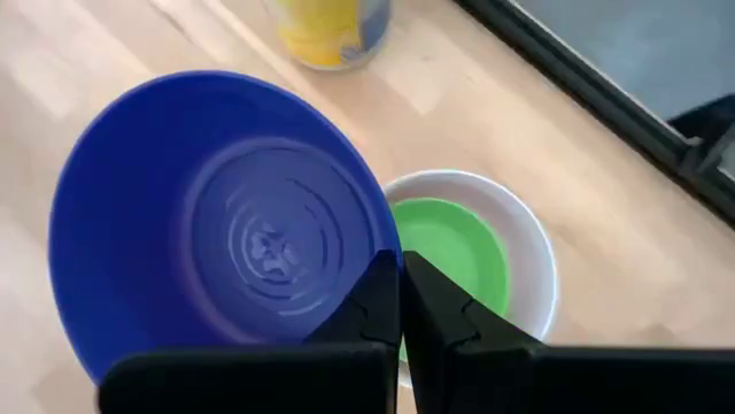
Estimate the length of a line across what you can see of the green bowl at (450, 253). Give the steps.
Real span ≈ 10.5 cm
Edge pixels: (398, 203), (509, 279)
Apparent span = √((509 - 398)² + (279 - 203)²) = 135 px
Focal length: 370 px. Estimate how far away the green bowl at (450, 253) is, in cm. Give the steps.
Distance from the camera = focal length · real span / apparent span = 370 · 10.5 / 135 = 28.8 cm
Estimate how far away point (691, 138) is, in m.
0.314
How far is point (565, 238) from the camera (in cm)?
32.1
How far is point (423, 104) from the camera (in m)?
0.337
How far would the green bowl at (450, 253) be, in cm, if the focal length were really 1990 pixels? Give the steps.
Distance from the camera = focal length · real span / apparent span = 1990 · 10.5 / 135 = 154.8 cm
